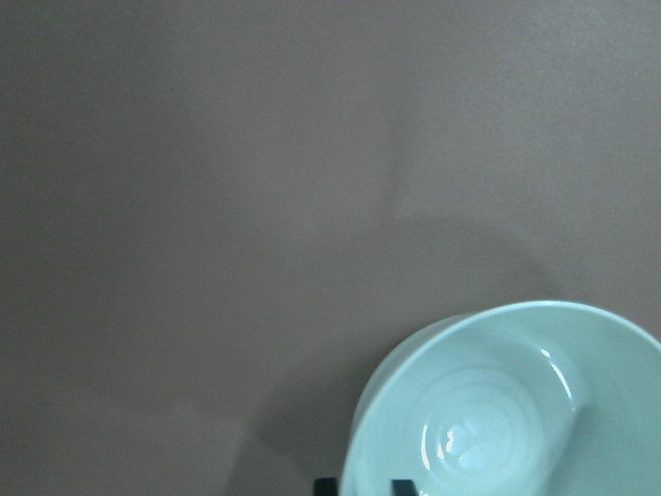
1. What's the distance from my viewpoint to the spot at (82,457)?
177 mm.
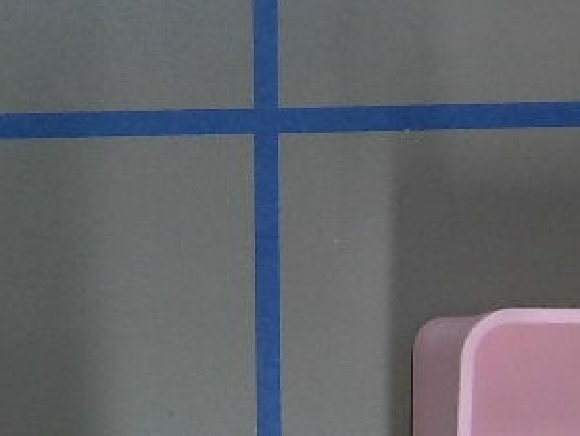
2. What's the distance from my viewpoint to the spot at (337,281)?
360 mm.
